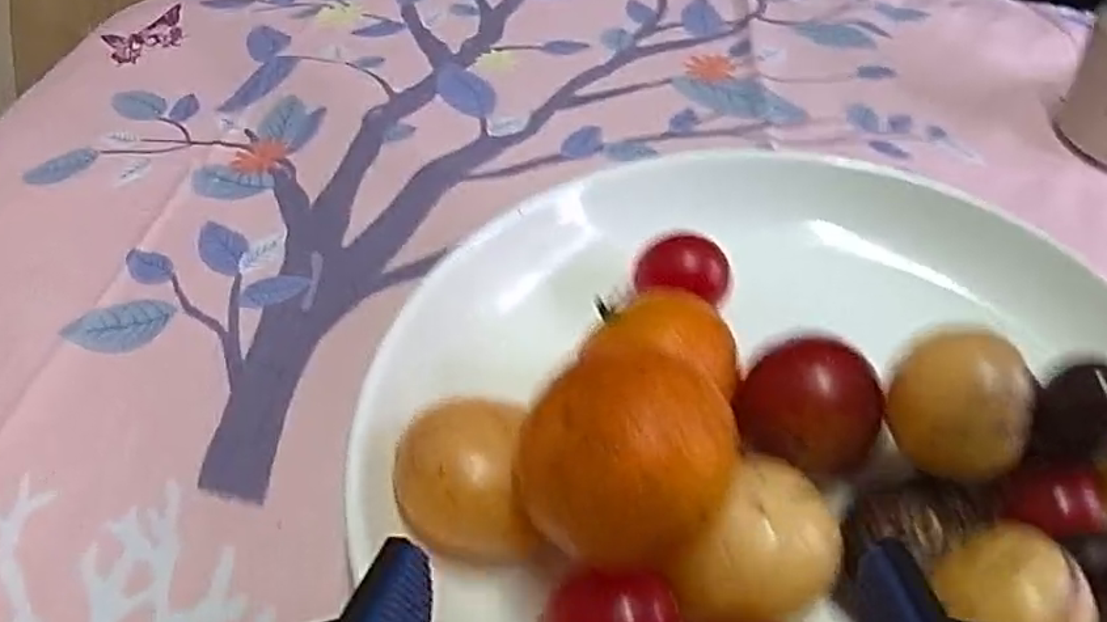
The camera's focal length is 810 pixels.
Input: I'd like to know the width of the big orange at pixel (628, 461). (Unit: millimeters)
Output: The true width of the big orange at pixel (628, 461) is 42 millimeters.
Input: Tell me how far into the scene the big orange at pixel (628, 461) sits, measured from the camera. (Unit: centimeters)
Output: The range from the camera to the big orange at pixel (628, 461) is 15.0 centimeters.
